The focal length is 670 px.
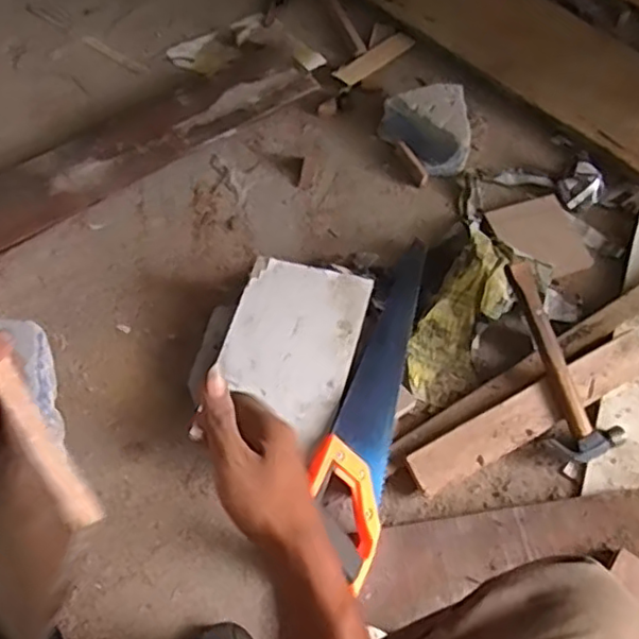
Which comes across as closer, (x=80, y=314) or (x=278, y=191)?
(x=80, y=314)

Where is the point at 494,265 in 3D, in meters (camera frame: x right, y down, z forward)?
(0.225, -0.069, 0.866)

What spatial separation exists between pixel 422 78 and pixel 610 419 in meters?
0.62

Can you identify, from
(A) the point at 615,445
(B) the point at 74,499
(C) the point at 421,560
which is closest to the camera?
(B) the point at 74,499

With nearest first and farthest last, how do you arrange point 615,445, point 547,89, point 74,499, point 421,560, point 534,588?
point 74,499 < point 534,588 < point 421,560 < point 615,445 < point 547,89

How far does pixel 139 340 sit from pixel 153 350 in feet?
0.08

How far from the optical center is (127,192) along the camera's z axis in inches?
38.11

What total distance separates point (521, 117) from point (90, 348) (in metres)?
0.76

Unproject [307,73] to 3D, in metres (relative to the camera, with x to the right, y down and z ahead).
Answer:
(-0.019, -0.392, 1.071)

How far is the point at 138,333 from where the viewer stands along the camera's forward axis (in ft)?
2.88

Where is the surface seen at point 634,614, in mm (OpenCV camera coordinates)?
(212, 199, 453)

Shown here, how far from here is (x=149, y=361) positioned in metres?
0.85

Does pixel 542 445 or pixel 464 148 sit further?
pixel 464 148

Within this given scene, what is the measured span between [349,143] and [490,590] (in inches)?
29.80

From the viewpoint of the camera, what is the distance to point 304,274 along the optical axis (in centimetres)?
83.5

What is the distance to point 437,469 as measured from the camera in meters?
0.77

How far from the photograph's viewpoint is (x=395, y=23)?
1.18 metres

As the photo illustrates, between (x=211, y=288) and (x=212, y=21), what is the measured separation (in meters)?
0.56

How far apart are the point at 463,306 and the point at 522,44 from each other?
558 mm

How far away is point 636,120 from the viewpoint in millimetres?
1059

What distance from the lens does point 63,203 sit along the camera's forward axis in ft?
3.08

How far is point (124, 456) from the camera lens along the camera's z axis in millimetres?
790

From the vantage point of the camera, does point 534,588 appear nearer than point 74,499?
No
